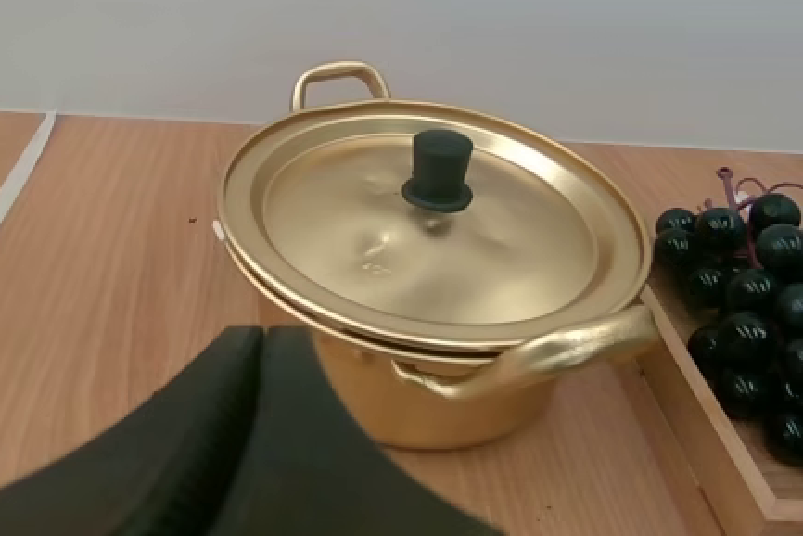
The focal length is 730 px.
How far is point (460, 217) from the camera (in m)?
0.28
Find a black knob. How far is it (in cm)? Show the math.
Location: (438, 165)
Edges: (436, 128), (436, 212)
Size in pixels = 212 − 128 = 84 px
Actual size ≈ 3.3 cm
Distance from the camera = focal length × actual size ÷ size in pixels = 730 × 3.3 ÷ 84 = 28.7 cm
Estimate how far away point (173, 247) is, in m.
0.38
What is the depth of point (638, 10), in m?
0.47
